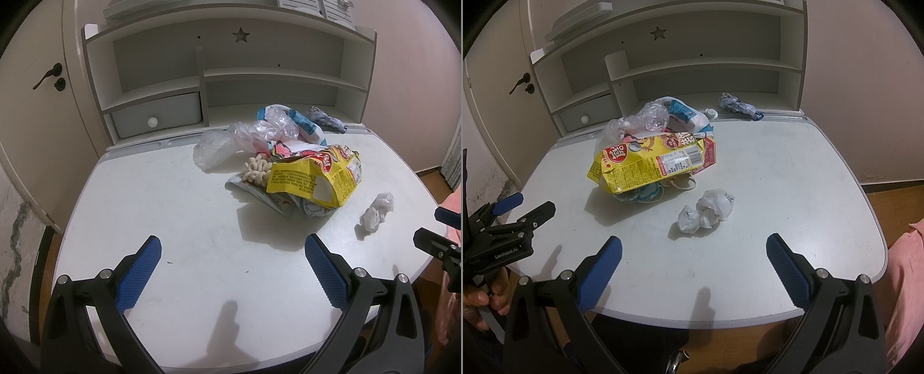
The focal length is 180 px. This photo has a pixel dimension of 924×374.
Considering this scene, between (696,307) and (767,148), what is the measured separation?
27.3cm

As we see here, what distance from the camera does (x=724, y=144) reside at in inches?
12.27

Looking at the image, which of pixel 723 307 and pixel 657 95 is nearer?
pixel 723 307

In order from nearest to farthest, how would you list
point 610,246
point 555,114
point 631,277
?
point 610,246
point 631,277
point 555,114

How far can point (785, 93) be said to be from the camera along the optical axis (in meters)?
0.421

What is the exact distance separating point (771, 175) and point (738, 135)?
11.7 cm

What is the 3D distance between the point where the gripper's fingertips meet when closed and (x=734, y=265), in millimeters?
77

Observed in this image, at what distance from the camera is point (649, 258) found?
19.0 cm

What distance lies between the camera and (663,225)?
8.53 inches

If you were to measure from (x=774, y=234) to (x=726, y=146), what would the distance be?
23.3cm

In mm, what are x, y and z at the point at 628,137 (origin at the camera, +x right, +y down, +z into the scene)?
(-111, -87, 274)

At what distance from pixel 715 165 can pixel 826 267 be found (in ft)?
0.719

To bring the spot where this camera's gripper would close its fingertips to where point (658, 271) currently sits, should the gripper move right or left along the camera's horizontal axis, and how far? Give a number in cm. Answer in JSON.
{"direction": "left", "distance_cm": 4.0}

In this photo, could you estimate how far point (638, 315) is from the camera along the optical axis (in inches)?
5.69

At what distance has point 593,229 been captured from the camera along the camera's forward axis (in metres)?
0.223

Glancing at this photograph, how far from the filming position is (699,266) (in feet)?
0.587

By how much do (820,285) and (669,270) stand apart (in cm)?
15.6

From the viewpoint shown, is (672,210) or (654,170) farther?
(672,210)

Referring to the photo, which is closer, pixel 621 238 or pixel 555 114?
pixel 621 238

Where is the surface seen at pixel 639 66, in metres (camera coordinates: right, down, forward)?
(-0.169, -0.380, 0.431)

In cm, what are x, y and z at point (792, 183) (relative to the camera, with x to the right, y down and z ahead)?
(14.6, -0.8, 23.7)

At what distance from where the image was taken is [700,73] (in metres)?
0.456

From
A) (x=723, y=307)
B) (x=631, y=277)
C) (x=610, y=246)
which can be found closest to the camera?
(x=610, y=246)

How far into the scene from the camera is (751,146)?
30.1cm

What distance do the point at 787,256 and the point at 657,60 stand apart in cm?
56.7

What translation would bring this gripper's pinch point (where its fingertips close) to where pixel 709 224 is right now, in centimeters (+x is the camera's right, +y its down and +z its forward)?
(1.5, 0.2, 6.2)

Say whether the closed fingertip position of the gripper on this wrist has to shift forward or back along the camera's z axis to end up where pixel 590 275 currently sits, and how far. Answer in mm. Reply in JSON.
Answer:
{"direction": "back", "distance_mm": 63}
